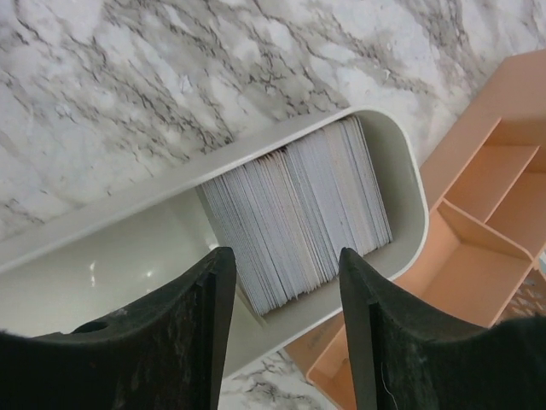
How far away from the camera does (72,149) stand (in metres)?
0.22

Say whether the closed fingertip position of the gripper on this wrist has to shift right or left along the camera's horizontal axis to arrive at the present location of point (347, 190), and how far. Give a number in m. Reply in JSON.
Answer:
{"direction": "right", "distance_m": 0.039}

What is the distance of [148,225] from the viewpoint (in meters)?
0.23

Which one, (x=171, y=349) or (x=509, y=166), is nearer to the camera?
(x=171, y=349)

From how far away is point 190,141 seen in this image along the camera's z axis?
238 mm

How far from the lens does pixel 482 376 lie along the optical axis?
0.123 ft

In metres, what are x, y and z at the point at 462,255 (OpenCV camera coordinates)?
(0.151, 0.040, 0.283)

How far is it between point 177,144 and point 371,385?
192 millimetres

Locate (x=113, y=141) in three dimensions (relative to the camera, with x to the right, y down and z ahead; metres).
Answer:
(-0.093, -0.037, 0.223)

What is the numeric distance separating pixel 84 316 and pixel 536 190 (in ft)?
1.08

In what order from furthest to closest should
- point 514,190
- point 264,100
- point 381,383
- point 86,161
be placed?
point 514,190
point 264,100
point 86,161
point 381,383

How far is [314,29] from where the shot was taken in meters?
0.25

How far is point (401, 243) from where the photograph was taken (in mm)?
224

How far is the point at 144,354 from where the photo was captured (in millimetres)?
65

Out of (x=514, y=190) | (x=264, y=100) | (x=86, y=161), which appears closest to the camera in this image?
(x=86, y=161)

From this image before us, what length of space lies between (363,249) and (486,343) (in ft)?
0.64

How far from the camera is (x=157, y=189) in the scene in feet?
0.59

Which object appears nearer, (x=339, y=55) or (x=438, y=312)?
(x=438, y=312)

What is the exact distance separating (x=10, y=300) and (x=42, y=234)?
0.06 metres

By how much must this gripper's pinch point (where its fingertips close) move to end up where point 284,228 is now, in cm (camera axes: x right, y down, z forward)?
(0.1, -0.7, 5.8)

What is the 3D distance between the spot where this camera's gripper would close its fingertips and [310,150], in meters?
0.08

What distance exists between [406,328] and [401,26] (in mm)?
276

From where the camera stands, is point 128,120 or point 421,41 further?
point 421,41

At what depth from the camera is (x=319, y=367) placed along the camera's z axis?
288mm

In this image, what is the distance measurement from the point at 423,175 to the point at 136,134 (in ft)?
0.71

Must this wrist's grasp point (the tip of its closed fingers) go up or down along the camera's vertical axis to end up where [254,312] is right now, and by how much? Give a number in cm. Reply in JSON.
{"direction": "down", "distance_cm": 4.2}

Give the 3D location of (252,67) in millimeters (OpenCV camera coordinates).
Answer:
(-13, -90, 244)
